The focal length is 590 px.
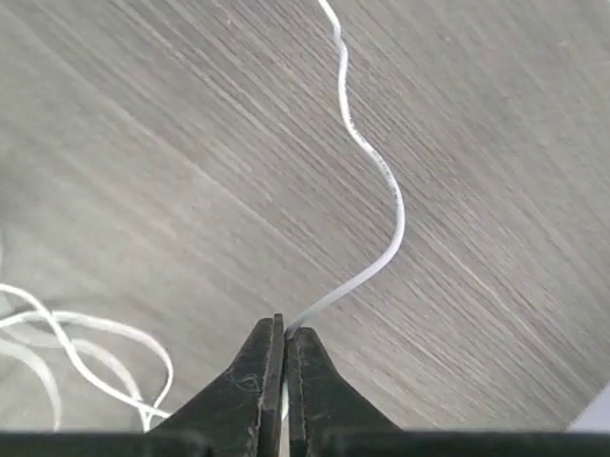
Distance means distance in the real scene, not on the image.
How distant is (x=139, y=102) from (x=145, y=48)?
0.022 metres

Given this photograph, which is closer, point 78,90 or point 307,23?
point 78,90

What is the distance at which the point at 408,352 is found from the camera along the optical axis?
329 mm

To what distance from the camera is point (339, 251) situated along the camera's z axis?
0.298 metres

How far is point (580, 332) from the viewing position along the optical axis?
0.368 metres

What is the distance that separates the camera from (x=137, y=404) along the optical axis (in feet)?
0.933

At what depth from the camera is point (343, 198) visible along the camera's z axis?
0.290 m

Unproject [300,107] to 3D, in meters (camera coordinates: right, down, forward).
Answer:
(-0.002, -0.054, 0.271)

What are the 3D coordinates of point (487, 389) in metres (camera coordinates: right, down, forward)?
(0.112, 0.099, 0.356)

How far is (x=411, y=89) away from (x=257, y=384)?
21.8cm

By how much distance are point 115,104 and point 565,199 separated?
0.244 meters

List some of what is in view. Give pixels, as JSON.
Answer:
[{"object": "white cable", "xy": [380, 164]}]

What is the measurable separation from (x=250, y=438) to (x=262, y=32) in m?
0.214

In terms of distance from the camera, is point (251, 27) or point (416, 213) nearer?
point (251, 27)

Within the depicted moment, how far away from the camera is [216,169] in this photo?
0.874 ft

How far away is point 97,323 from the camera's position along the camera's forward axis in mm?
267

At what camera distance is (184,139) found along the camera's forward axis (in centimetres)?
25.8

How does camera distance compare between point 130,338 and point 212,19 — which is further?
point 130,338
